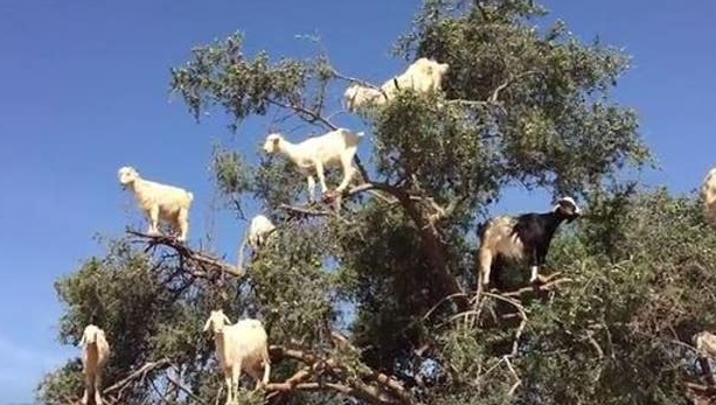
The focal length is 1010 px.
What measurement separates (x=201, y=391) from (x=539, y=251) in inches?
97.6

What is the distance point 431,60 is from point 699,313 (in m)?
2.72

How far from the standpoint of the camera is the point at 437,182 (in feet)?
23.7

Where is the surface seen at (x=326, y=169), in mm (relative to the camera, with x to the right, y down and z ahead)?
(-222, -230, 7139)

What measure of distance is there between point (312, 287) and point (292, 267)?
0.61 ft

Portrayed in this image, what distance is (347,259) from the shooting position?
727 centimetres

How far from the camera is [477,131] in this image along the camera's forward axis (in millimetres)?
6912

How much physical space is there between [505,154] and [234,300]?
2198mm

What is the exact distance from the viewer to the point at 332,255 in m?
6.98

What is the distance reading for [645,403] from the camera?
6.33m

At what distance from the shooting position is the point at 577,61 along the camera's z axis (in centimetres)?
745

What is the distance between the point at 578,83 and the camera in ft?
24.7

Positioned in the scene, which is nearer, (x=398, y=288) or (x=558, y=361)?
(x=558, y=361)

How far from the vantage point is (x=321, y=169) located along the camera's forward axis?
6976 mm

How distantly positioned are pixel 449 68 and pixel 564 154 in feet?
3.54

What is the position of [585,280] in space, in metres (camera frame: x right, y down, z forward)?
(1.42, 0.49, 6.30)

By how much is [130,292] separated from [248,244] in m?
1.03

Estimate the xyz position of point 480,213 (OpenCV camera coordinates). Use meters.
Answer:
(0.92, 0.08, 7.57)

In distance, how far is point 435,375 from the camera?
7148mm
